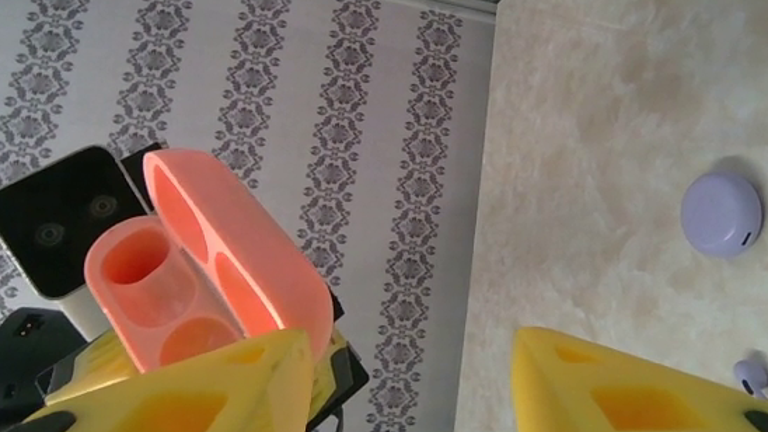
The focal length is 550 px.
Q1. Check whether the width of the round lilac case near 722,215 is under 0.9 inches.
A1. No

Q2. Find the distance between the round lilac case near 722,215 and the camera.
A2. 0.303 meters

